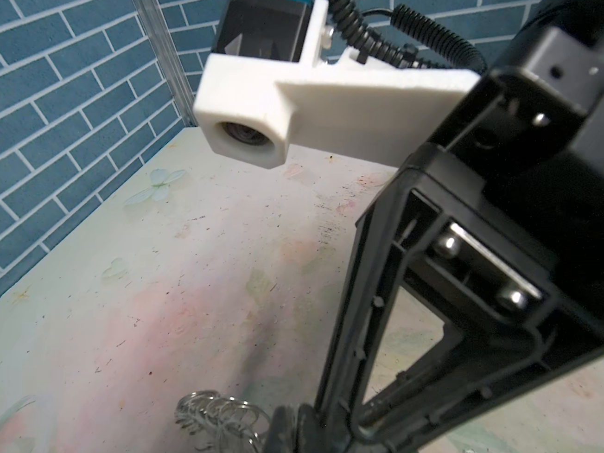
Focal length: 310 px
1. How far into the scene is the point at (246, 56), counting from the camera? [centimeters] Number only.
10.7
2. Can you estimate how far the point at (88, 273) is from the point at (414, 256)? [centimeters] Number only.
47.7
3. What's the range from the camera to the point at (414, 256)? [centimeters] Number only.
8.8
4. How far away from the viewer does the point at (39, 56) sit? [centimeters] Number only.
47.7
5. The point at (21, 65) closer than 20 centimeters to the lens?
No.
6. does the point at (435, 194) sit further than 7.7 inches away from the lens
No.
